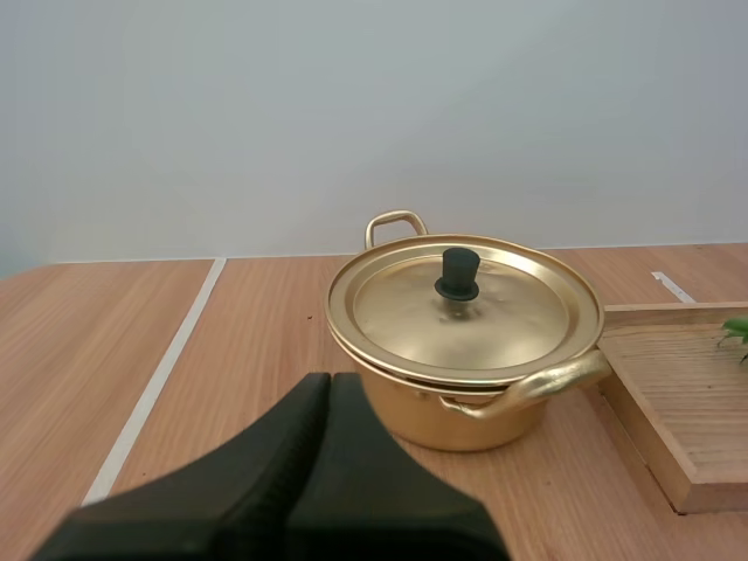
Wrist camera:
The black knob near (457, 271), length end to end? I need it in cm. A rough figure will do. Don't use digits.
Three centimetres

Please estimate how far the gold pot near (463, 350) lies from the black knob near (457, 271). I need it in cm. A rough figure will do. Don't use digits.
Five centimetres

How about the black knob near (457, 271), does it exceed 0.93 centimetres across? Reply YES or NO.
YES

